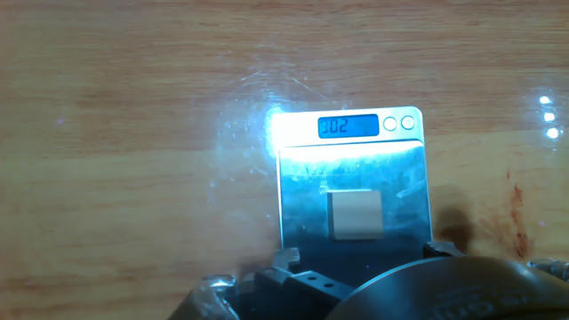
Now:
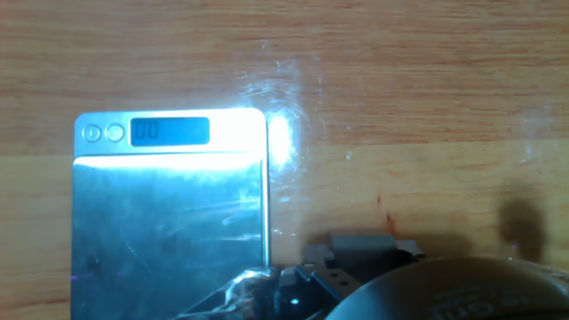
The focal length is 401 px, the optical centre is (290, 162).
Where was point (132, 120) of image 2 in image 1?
[319, 118]
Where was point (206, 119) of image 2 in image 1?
[376, 115]
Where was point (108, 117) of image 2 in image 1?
[300, 117]
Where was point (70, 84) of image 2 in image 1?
[261, 91]
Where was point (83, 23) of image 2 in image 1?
[267, 42]
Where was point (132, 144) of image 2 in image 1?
[321, 137]
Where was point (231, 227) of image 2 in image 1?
[404, 199]
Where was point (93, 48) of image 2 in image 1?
[277, 62]
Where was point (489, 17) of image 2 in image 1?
out of view
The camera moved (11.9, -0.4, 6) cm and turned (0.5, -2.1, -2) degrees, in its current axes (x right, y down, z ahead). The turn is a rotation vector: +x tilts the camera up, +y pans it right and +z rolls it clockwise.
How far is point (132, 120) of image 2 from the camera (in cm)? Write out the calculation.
Match in image 1: (319, 118)
Lens distortion: small
Without the rotation = (319, 118) rotated by (-0.5, 2.1, 2) degrees = (335, 123)
Disparity in x = 335 - 132 = 203 px
Pixels from centre = 335 - 290 = 45 px
Depth = (focal length * move right - pixels from centre * move ahead) / disparity = (401 * 11.9 - 45 * 6) / 203 = (4771.9 - 270) / 203 = 4501.9 / 203 = 22.2 cm
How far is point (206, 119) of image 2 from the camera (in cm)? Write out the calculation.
Match in image 1: (376, 115)
Lens distortion: small
Without the rotation = (376, 115) rotated by (-0.5, 2.1, 2) degrees = (393, 121)
Disparity in x = 393 - 206 = 187 px
Pixels from centre = 393 - 290 = 103 px
Depth = (focal length * move right - pixels from centre * move ahead) / disparity = (401 * 11.9 - 103 * 6) / 187 = (4771.9 - 618) / 187 = 4153.9 / 187 = 22.2 cm
